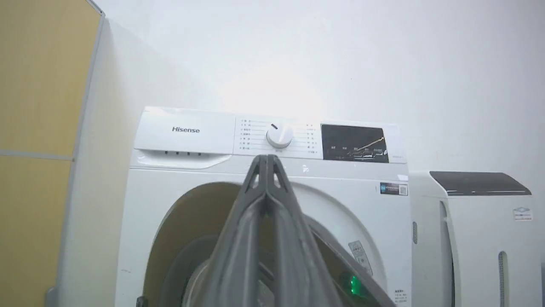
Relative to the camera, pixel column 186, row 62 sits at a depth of 761mm.
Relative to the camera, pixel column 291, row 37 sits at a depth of 793mm.
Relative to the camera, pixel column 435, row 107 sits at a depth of 778mm.
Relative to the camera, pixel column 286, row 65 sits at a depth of 774mm.
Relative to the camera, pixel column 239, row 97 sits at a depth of 754mm.
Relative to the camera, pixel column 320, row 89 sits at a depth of 765mm.
